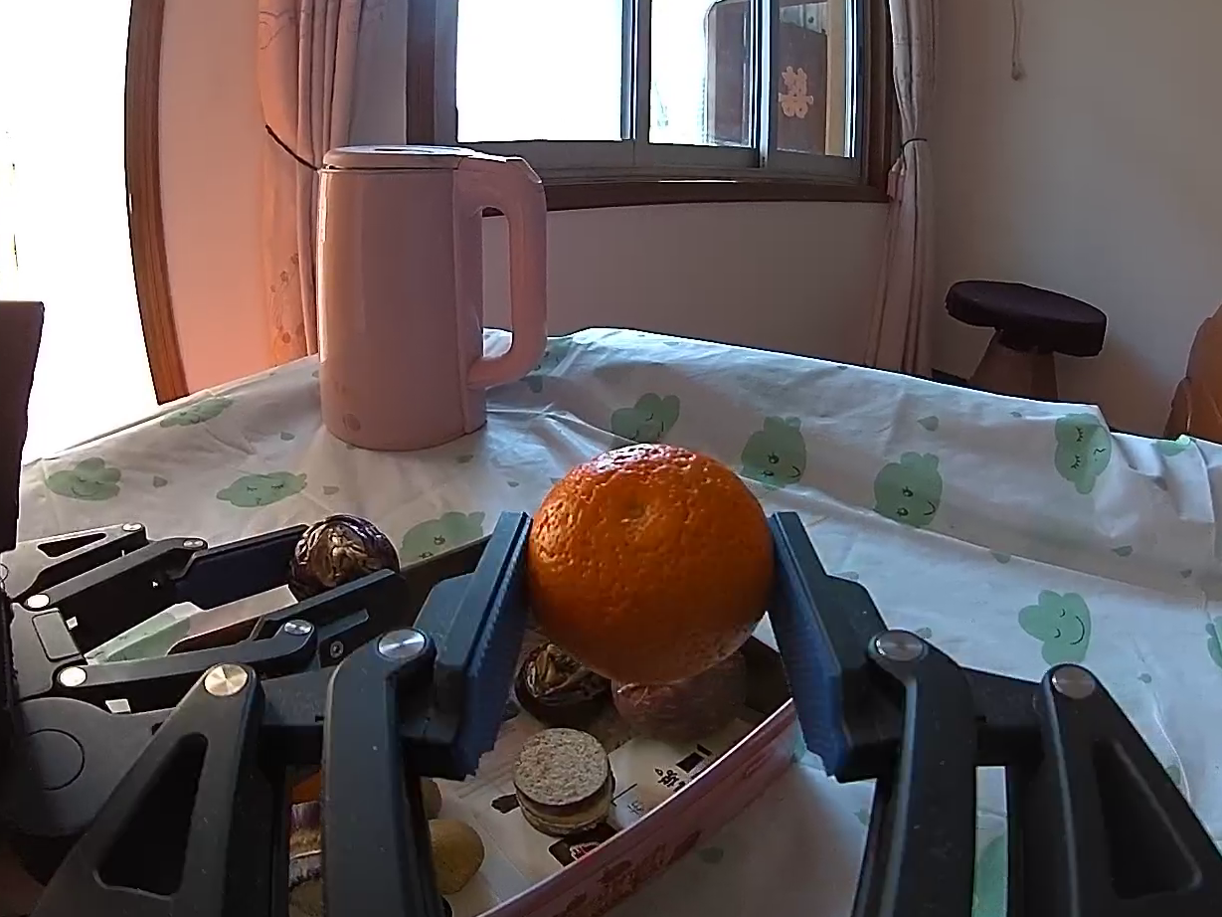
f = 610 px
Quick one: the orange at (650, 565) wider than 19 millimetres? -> yes
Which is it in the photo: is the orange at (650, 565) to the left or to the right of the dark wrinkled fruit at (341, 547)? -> right
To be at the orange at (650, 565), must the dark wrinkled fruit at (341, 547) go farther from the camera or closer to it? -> closer
